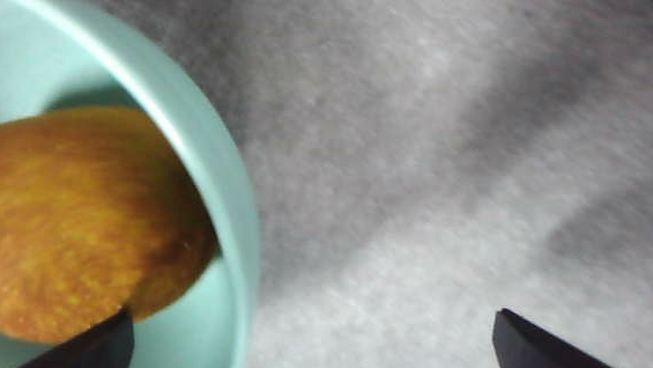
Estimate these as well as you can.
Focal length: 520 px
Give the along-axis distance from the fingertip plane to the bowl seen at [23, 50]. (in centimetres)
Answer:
3.9 centimetres
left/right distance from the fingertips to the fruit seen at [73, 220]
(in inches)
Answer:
2.1 inches left
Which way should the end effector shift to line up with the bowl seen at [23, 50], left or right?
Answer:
left
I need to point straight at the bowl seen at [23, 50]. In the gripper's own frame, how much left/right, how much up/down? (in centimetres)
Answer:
7.7 centimetres left, then 6.0 centimetres up
